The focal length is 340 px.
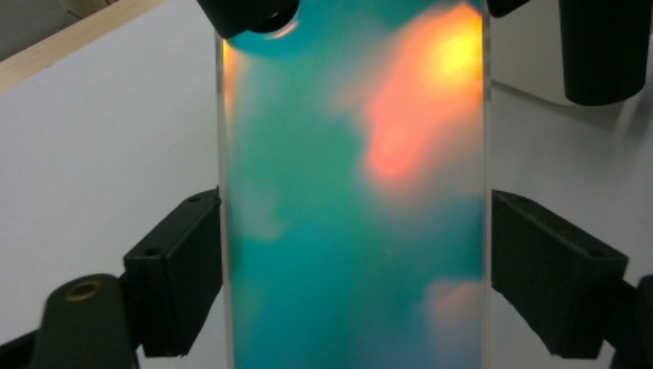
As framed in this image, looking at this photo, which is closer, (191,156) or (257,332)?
(257,332)

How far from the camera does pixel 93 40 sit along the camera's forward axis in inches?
14.08

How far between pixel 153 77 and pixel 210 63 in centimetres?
5.0

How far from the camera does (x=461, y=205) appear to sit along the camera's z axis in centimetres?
9.3

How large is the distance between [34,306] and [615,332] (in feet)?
0.81

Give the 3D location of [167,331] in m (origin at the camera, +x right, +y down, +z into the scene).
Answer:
(-0.032, 0.030, 0.067)

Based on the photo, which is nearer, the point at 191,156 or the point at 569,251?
the point at 569,251

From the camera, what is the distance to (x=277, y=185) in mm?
89

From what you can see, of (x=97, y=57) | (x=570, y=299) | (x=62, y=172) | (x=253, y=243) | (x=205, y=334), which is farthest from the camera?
(x=97, y=57)

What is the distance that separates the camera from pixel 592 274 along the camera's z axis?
0.211 feet

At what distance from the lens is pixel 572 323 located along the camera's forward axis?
6.7cm

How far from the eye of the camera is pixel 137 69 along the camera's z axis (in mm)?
295

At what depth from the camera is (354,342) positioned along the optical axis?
9.1 cm

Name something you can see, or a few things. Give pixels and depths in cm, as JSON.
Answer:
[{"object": "case", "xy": [347, 192], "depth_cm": 9.0}]

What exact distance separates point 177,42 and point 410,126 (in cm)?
30.3

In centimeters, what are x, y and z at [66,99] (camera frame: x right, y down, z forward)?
(-21.7, -7.2, 27.7)

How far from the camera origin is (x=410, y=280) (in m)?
0.09

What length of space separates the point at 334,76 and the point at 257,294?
62 millimetres
